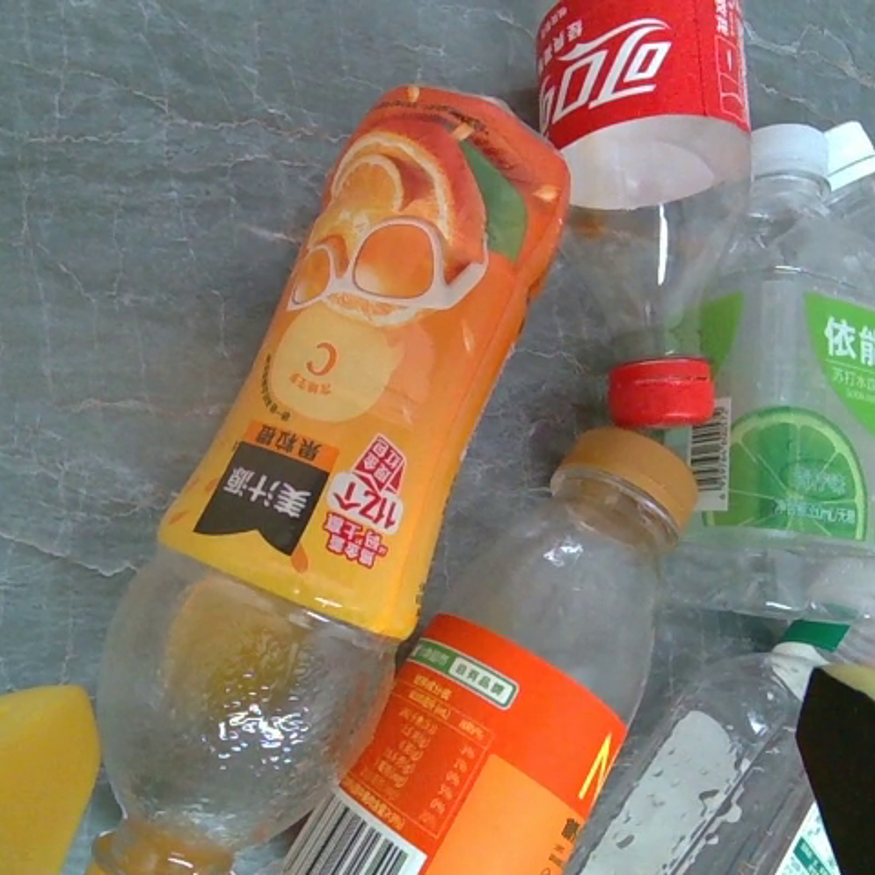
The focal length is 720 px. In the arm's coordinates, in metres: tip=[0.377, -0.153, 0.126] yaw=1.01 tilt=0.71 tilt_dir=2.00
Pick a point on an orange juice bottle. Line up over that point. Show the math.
Orange juice bottle: at (252, 642)
Going straight down, the gripper lands at: (332, 645)
Error right in the picture ≈ -0.015 m
Error up in the picture ≈ 0.001 m
Picture right, in the arm's axes = (cos(yaw), sin(yaw)) = (cos(1.01), sin(1.01)) = (0.532, 0.847)
Picture up, in the arm's axes = (-sin(yaw), cos(yaw)) = (-0.847, 0.532)
Move = error right × picture right + error up × picture up = -0.015 × (0.532, 0.847) + 0.001 × (-0.847, 0.532) = (-0.009, -0.012) m
Target = tip + move = (0.377, -0.153) + (-0.009, -0.012) = (0.368, -0.165) m
Distance to move = √((-0.009)² + (-0.012)²) = 0.015 m
Lined up already (within 0.02 m)? 0.015 < 0.02, so yes
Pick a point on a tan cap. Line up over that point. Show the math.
Tan cap: at (624, 454)
Going straight down, the gripper lands at: (332, 645)
Error right in the picture ≈ 0.089 m
Error up in the picture ≈ 0.043 m
Picture right, in the arm's axes = (cos(yaw), sin(yaw)) = (cos(1.01), sin(1.01)) = (0.532, 0.847)
Picture up, in the arm's axes = (-sin(yaw), cos(yaw)) = (-0.847, 0.532)
Move = error right × picture right + error up × picture up = 0.089 × (0.532, 0.847) + 0.043 × (-0.847, 0.532) = (0.011, 0.098) m
Target = tip + move = (0.377, -0.153) + (0.011, 0.098) = (0.388, -0.055) m
Distance to move = √(0.011² + 0.098²) = 0.099 m
Lined up already (within 0.02 m)? 0.099 ≥ 0.02, so no
